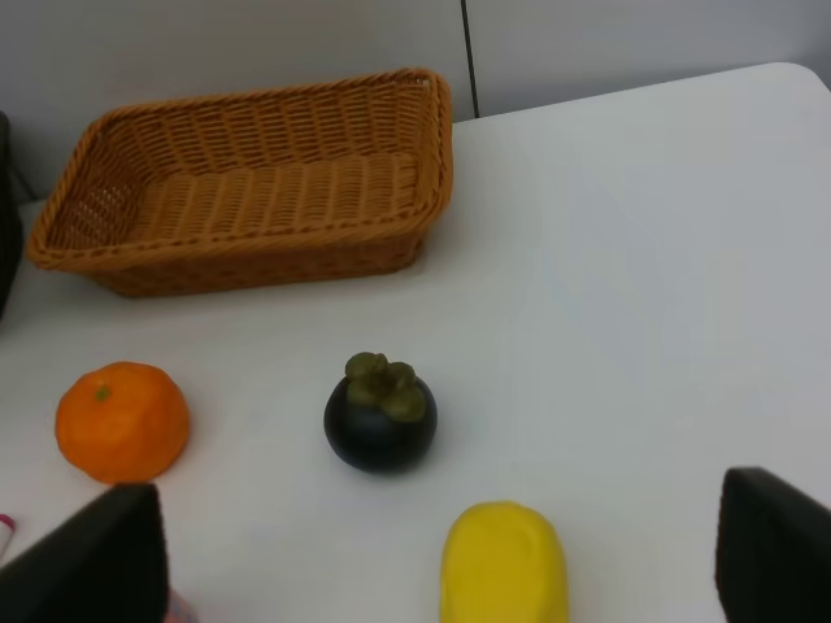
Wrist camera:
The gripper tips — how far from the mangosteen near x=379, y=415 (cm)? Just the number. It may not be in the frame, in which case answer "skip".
29.2

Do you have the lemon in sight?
yes

